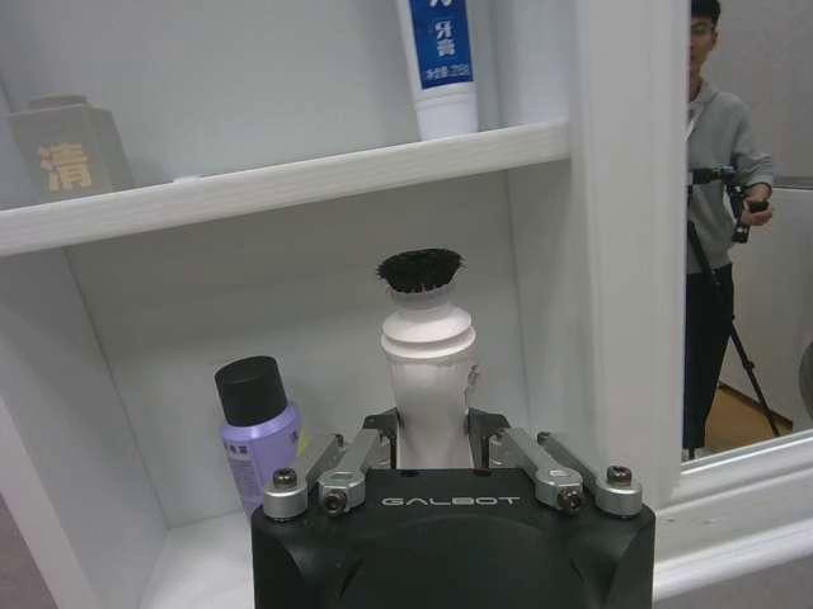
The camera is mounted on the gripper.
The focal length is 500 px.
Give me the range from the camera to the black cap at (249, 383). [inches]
9.8 in

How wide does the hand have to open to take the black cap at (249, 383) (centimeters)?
3.0 cm

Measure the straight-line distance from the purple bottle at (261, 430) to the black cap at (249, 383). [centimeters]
2.5 cm

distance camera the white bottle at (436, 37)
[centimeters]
23.0 cm

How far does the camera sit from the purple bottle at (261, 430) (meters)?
0.253 m

